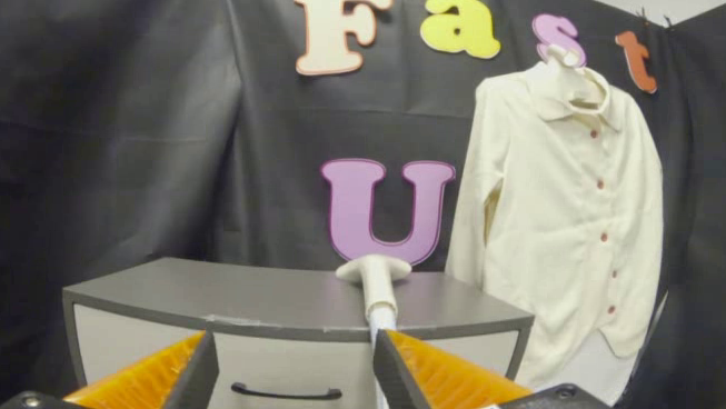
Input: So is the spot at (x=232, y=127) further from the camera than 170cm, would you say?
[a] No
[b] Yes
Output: [a] No
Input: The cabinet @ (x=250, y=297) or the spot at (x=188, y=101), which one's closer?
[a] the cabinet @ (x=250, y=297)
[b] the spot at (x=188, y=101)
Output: [a] the cabinet @ (x=250, y=297)
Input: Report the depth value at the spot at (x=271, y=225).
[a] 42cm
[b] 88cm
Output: [b] 88cm
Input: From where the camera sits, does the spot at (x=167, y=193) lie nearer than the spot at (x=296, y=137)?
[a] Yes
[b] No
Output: [a] Yes
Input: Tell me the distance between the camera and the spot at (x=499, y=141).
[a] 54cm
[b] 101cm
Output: [a] 54cm
